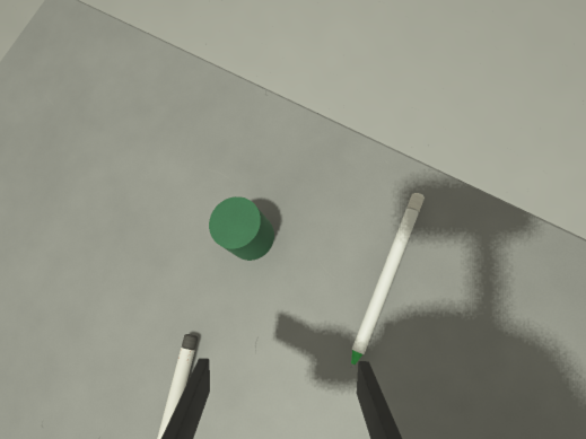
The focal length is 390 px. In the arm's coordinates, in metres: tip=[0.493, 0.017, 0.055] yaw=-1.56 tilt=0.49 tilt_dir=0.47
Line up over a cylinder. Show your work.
Cylinder: at (242, 228)
Where the gripper would land: (311, 366)
Offset right in the picture ≈ -0.036 m
Offset up in the picture ≈ 0.079 m
Picture right, in the arm's axes = (cos(yaw), sin(yaw)) = (cos(-1.56), sin(-1.56)) = (0.011, -1.000)
Picture up, in the arm's axes = (-sin(yaw), cos(yaw)) = (1.000, 0.011)
Move = offset right × picture right + offset up × picture up = -0.036 × (0.011, -1.000) + 0.079 × (1.000, 0.011) = (0.079, 0.037) m
Goal = tip + move = (0.493, 0.017) + (0.079, 0.037) = (0.572, 0.054) m
Distance to move = √(0.079² + 0.037²) = 0.087 m
Lined up before moving (within 0.02 m)? 0.087 ≥ 0.02, so no
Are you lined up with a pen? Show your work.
Pen: at (386, 278)
Where the gripper would land: (311, 366)
Offset right in the picture ≈ 0.046 m
Offset up in the picture ≈ 0.053 m
Picture right, in the arm's axes = (cos(yaw), sin(yaw)) = (cos(-1.56), sin(-1.56)) = (0.011, -1.000)
Picture up, in the arm's axes = (-sin(yaw), cos(yaw)) = (1.000, 0.011)
Move = offset right × picture right + offset up × picture up = 0.046 × (0.011, -1.000) + 0.053 × (1.000, 0.011) = (0.054, -0.045) m
Goal = tip + move = (0.493, 0.017) + (0.054, -0.045) = (0.547, -0.028) m
Distance to move = √(0.054² + (-0.045)²) = 0.070 m
Lined up (within 0.02 m)? 0.070 ≥ 0.02, so no
